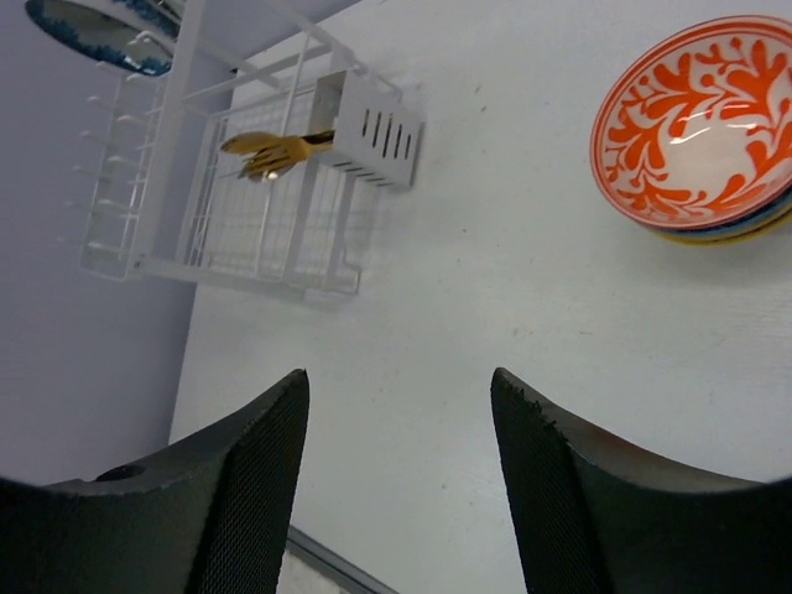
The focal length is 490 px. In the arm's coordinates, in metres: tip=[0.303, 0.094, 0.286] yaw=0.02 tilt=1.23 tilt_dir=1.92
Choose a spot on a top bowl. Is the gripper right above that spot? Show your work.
Top bowl: at (691, 149)
Where the gripper would land: (658, 394)
Offset right in the image ≈ 0.053 m
Offset up in the image ≈ 0.144 m
Image right, in the arm's axes = (cos(yaw), sin(yaw)) = (cos(0.02), sin(0.02)) = (1.000, 0.020)
Image up, in the arm's axes = (-sin(yaw), cos(yaw)) = (-0.020, 1.000)
Move = offset right · image right + offset up · image up = 0.053 · (1.000, 0.020) + 0.144 · (-0.020, 1.000) = (0.050, 0.145) m
Goal = tip + move = (0.303, 0.094) + (0.050, 0.145) = (0.353, 0.239) m
Distance to move = √(0.050² + 0.145²) = 0.153 m
Lined up (within 0.02 m)? 0.153 ≥ 0.02, so no
